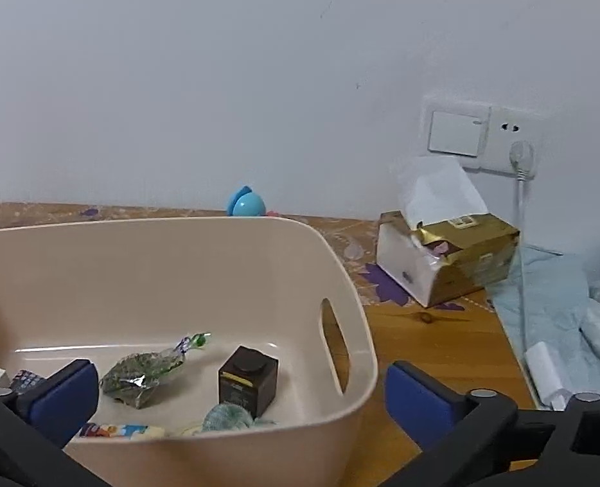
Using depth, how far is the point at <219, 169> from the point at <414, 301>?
0.312 m.
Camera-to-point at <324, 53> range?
0.561 m.
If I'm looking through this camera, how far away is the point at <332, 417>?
0.199 m.
